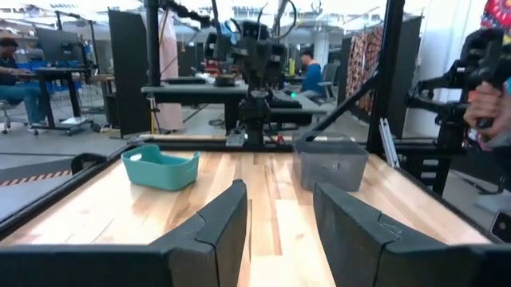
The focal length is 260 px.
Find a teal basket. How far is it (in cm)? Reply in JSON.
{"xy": [156, 171], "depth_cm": 50.6}
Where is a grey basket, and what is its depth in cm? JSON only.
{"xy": [329, 158], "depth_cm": 50.9}
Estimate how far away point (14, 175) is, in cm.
255.6
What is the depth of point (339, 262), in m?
0.081
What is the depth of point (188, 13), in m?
1.255
